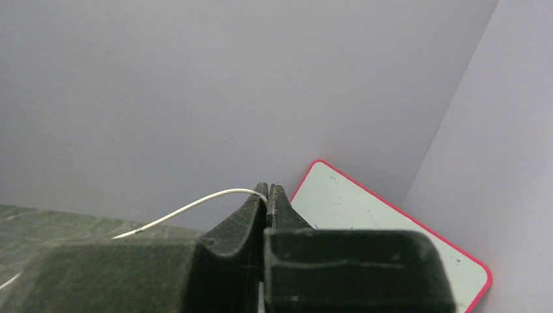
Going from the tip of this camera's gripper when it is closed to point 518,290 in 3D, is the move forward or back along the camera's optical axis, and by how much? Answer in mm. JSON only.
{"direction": "forward", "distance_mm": 264}

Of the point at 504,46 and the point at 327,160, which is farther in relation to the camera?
the point at 327,160

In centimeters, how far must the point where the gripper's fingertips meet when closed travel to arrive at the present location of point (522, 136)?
48.8

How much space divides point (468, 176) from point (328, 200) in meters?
0.290

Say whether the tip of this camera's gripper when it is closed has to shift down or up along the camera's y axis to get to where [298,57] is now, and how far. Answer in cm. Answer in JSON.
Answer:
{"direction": "up", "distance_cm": 22.8}

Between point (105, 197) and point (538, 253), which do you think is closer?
point (538, 253)

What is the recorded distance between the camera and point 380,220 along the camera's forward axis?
0.588 m

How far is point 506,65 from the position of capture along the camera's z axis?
496 mm

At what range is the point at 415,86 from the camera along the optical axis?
2.062ft

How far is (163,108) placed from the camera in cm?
65.7

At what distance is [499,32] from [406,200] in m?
0.427

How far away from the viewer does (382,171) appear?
72.8 centimetres

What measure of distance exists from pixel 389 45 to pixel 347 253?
64.9 centimetres

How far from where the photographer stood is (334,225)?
2.120 feet

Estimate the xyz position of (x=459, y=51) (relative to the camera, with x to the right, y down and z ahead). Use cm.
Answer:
(37.6, -22.0, 59.3)

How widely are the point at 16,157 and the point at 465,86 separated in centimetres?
108.6

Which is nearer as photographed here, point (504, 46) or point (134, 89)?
point (504, 46)

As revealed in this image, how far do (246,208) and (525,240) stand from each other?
499 mm

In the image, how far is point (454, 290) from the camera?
48.4 centimetres

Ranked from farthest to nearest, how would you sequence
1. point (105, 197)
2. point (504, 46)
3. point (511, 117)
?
point (105, 197) → point (504, 46) → point (511, 117)

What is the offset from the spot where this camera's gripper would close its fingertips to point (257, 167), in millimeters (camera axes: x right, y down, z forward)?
(-55, 12, 577)

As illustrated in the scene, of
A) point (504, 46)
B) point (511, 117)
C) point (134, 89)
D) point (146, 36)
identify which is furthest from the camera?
point (134, 89)

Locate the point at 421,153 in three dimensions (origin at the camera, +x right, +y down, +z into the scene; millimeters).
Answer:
(349, -4, 703)

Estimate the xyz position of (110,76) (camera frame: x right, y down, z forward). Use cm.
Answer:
(-38.1, -17.5, 62.4)

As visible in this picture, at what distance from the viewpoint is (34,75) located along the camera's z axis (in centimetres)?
62.3

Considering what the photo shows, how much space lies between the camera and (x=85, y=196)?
0.768 m

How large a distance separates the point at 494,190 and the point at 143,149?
0.750 metres
